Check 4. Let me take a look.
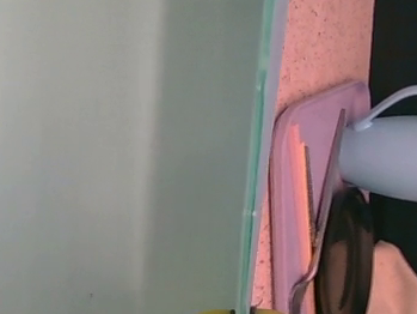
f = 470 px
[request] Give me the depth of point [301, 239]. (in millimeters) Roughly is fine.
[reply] 378
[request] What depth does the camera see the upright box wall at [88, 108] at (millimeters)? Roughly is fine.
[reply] 142
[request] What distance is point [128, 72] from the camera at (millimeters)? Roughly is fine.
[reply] 136
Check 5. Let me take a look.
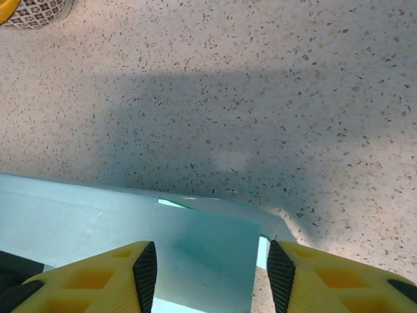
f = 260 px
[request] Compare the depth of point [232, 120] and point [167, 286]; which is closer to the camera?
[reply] point [167, 286]
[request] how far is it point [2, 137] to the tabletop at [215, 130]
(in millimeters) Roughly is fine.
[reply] 349
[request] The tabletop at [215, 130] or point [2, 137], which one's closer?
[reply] tabletop at [215, 130]
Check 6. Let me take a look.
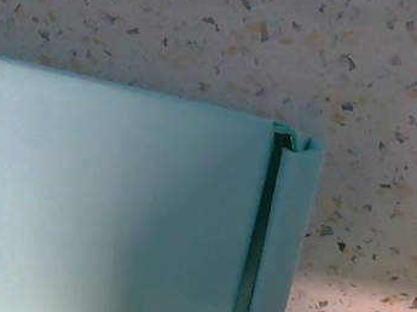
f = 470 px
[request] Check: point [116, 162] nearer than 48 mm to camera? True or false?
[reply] false
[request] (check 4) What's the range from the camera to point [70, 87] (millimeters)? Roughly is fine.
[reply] 144
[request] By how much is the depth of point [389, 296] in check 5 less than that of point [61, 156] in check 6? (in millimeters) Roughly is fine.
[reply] 41
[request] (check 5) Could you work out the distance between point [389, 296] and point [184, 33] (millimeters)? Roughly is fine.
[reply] 228
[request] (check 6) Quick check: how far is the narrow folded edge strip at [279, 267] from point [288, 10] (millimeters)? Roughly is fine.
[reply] 64
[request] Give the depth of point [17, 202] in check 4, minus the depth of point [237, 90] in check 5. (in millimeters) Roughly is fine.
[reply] -51
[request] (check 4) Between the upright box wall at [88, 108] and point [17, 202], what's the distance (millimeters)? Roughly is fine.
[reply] 41
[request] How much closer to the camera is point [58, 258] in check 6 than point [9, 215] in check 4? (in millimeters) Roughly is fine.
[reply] 58
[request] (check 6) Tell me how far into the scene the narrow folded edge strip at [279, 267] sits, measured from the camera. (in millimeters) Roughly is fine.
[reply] 92
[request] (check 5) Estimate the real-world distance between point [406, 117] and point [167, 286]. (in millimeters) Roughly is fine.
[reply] 167
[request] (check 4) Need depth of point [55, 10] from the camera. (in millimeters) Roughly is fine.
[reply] 146
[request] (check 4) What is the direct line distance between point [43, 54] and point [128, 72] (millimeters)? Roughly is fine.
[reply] 31
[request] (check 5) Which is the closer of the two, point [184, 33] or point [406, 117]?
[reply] point [406, 117]
